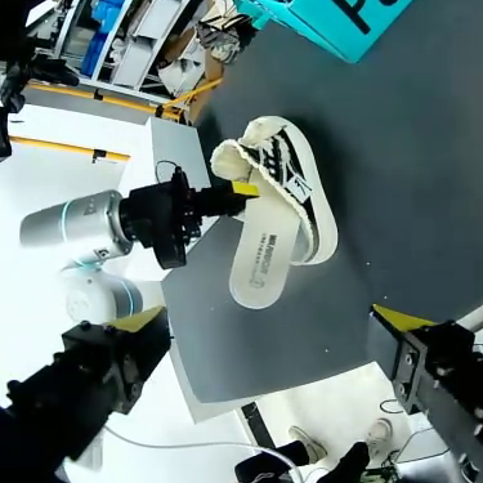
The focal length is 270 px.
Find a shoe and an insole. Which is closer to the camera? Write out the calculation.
Shoe: at (307, 441), depth ≈ 115.5 cm
Insole: at (263, 256), depth ≈ 33.0 cm
Depths: 33.0 < 115.5
Closer: insole
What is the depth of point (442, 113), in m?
0.264
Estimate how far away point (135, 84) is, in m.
2.019
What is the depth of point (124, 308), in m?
0.342
